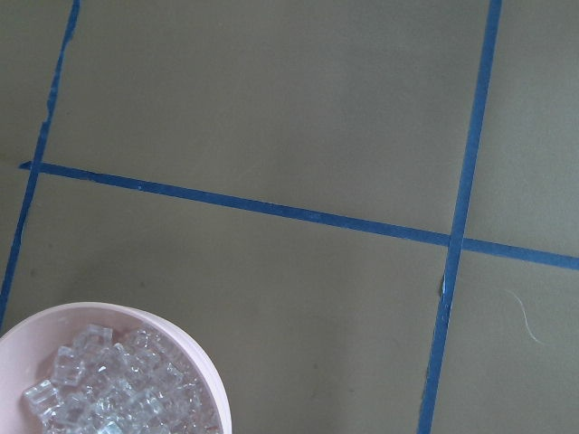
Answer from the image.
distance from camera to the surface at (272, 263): 0.373 m.
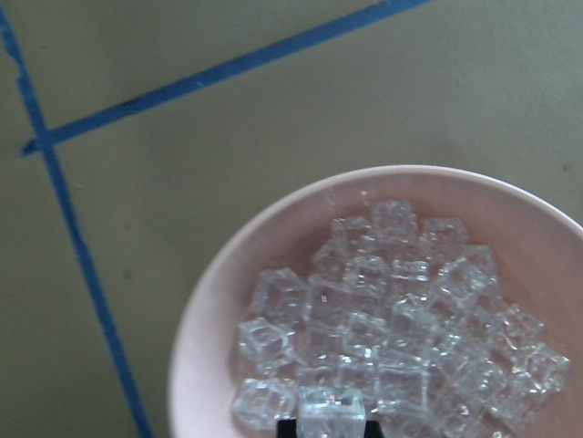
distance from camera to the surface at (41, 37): 0.281 m.
